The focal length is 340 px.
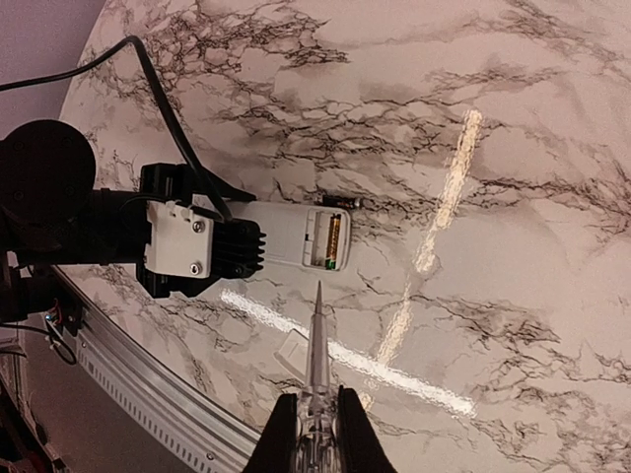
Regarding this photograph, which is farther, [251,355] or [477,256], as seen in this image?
[251,355]

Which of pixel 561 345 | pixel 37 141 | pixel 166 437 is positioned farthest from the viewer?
pixel 166 437

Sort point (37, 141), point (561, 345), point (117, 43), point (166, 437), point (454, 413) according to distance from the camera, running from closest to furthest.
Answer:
1. point (37, 141)
2. point (561, 345)
3. point (454, 413)
4. point (166, 437)
5. point (117, 43)

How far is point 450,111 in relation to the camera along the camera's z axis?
0.834ft

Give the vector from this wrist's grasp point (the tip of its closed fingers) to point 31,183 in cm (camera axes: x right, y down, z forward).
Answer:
(-13.3, -7.5, 2.9)

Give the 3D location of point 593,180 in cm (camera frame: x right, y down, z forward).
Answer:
(23.1, -4.3, 20.6)

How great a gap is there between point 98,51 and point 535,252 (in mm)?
689

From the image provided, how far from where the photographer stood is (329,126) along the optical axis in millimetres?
295

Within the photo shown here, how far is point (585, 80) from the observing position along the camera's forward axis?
8.04 inches

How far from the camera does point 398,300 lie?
269 millimetres

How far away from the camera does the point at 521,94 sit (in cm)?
22.9

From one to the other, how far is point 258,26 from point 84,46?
1.515ft

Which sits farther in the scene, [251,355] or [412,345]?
[251,355]

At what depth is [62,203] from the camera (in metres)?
0.13

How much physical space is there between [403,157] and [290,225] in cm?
11.1

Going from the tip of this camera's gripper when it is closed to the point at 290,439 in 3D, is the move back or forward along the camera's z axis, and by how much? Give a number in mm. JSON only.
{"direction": "back", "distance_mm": 27}

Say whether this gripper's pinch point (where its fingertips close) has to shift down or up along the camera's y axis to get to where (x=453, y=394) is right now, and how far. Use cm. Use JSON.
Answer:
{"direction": "down", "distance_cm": 8.4}

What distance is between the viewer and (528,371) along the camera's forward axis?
8.79 inches

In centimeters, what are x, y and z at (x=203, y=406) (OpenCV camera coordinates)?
(-12.1, 20.0, 34.8)

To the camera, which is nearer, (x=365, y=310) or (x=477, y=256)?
(x=477, y=256)

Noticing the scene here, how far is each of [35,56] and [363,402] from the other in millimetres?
784

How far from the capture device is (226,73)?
343mm

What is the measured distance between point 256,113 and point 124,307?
301 millimetres

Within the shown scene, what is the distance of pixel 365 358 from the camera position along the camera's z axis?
27.8 centimetres

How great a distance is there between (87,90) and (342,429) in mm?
627

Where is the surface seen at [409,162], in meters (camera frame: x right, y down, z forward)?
(0.084, -0.059, 0.268)

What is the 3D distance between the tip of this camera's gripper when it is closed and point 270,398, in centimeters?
25.0
